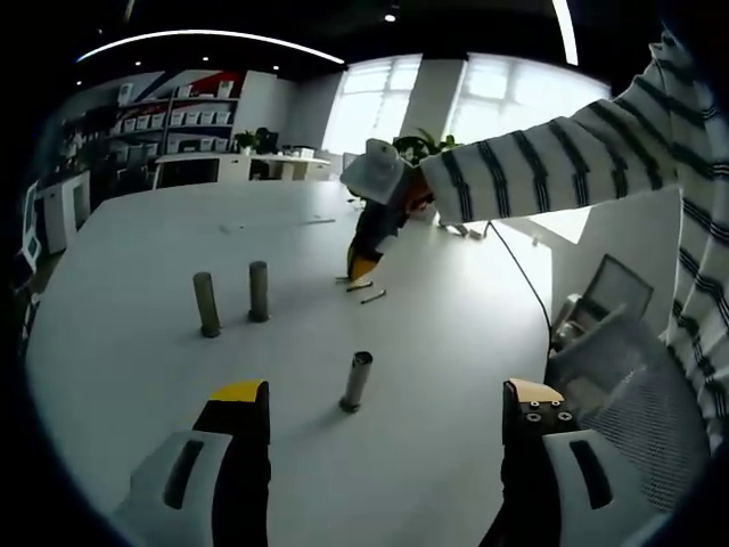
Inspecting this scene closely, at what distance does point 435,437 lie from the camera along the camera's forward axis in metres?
0.171

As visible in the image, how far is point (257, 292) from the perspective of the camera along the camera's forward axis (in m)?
0.222

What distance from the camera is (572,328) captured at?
3.442 feet

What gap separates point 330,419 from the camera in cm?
16.7

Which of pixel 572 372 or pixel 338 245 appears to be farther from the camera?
pixel 338 245

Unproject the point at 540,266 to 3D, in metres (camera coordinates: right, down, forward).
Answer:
(0.673, -0.054, 0.863)

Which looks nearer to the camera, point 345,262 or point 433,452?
point 433,452

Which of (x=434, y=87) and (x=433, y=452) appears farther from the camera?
(x=434, y=87)

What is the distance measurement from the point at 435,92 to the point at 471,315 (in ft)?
9.849

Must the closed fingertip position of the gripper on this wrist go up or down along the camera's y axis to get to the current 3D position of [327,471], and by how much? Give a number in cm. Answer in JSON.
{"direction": "down", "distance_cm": 7.7}

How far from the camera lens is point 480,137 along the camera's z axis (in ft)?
6.962

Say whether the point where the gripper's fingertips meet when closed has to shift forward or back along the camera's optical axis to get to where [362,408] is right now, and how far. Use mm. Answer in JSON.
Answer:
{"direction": "forward", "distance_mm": 68}

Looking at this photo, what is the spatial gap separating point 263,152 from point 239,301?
3615 mm

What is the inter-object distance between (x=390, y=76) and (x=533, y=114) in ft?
7.253

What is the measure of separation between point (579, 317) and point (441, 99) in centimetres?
265.0

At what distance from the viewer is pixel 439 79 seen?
212.7 centimetres

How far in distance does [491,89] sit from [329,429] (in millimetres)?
3053

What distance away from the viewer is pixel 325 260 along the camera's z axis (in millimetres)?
405

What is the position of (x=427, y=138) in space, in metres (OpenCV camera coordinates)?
(0.175, -0.534, 0.794)

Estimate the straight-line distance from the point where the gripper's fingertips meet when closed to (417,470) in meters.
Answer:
0.095

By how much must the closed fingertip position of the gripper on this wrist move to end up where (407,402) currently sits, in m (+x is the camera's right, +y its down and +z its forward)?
(0.020, 0.055, 0.085)

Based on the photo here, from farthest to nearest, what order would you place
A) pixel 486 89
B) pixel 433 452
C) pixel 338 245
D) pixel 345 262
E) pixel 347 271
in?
1. pixel 486 89
2. pixel 338 245
3. pixel 345 262
4. pixel 347 271
5. pixel 433 452

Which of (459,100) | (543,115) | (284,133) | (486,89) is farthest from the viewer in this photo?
(284,133)

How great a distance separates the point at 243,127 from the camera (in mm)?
3599

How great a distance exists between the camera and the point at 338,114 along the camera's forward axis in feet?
11.321

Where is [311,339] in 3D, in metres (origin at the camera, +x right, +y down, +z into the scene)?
(-0.074, 0.063, 0.241)

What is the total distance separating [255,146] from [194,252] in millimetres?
3168
